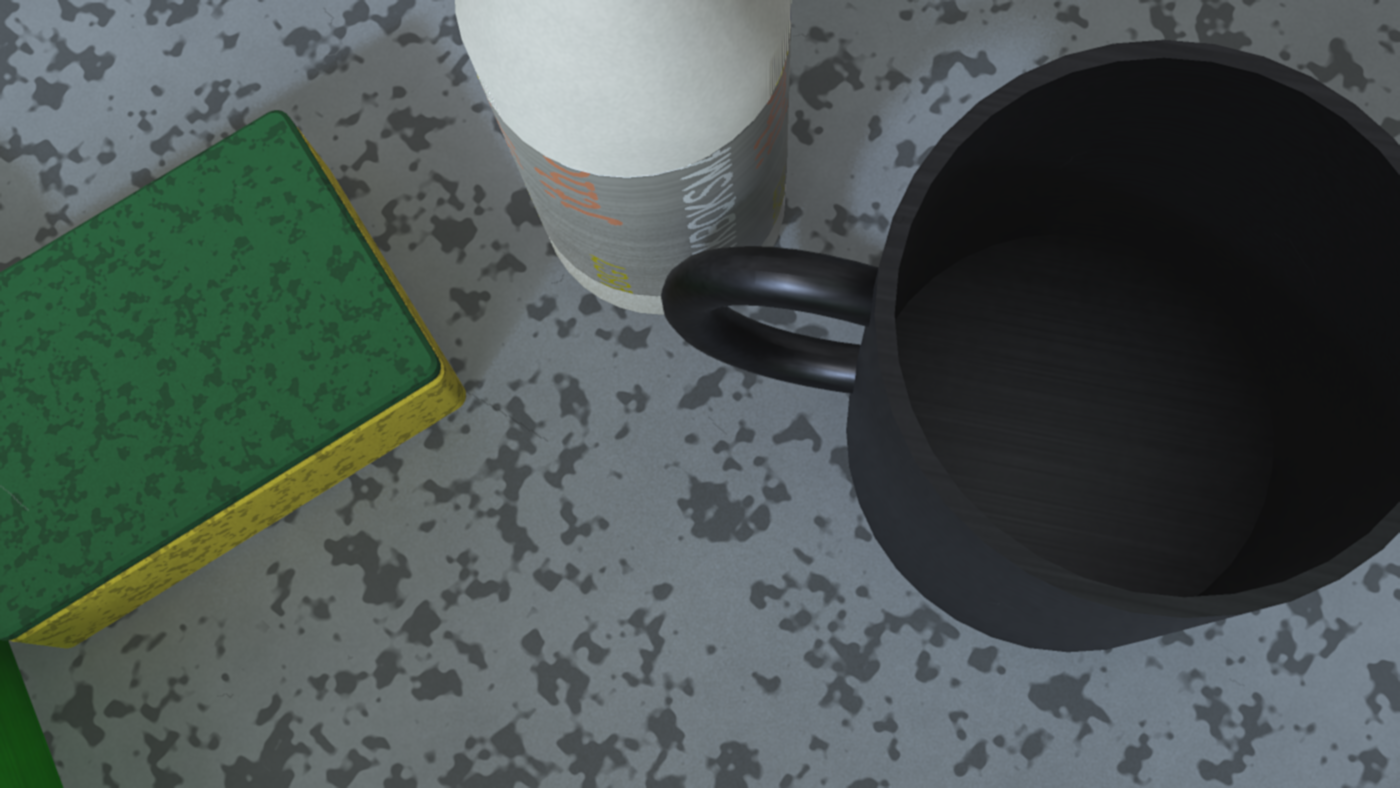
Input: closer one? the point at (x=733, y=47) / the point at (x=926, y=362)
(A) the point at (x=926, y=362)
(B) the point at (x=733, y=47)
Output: (B)
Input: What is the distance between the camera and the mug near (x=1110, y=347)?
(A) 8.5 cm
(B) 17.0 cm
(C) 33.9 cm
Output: (C)
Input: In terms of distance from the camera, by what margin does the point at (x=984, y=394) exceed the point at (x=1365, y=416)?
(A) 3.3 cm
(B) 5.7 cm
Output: (B)
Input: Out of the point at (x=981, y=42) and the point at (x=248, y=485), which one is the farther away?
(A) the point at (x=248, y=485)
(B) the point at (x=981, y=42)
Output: (B)
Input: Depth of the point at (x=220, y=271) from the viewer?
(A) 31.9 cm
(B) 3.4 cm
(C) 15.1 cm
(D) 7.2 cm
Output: (A)
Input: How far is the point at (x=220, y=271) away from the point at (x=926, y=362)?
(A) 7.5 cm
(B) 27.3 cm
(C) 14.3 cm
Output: (C)
